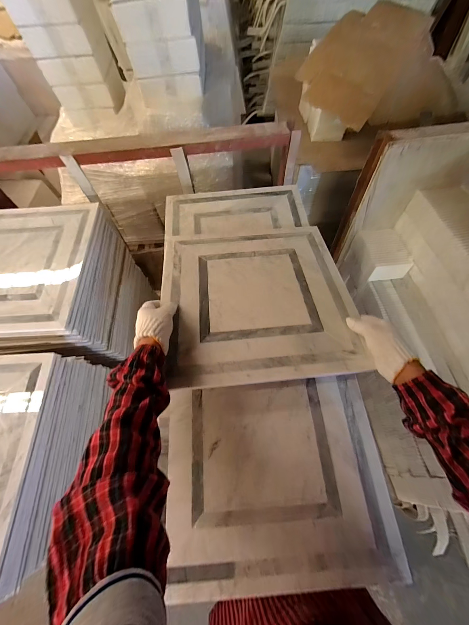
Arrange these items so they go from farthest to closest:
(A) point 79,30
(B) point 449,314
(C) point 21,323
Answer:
(A) point 79,30
(B) point 449,314
(C) point 21,323

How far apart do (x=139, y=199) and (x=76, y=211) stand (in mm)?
592

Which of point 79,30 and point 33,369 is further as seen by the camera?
point 79,30

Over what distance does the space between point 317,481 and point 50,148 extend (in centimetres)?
103.6

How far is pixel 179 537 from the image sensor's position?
36.1 centimetres

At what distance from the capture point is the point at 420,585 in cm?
96.0

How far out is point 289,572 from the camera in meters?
0.343

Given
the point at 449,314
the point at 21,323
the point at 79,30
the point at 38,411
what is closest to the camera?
the point at 38,411

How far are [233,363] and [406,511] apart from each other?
1.008 meters

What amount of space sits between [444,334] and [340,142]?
36.33 inches

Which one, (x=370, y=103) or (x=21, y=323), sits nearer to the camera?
(x=21, y=323)

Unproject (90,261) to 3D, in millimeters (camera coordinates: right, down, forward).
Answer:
(-399, -142, 642)

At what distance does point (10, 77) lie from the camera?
1.339 meters

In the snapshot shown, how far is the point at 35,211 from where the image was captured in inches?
26.76

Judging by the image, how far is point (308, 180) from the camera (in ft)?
3.439

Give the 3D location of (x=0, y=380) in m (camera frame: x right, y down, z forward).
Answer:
(-0.496, 0.144, 0.490)

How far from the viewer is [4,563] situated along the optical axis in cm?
39.2

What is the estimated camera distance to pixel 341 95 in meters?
0.811

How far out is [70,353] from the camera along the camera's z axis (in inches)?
24.88

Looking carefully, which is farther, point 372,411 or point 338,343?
point 372,411

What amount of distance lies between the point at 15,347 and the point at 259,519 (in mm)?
664

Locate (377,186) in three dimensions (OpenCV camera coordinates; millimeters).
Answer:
(478, -424, 774)

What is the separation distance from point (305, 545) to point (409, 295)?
2.844ft
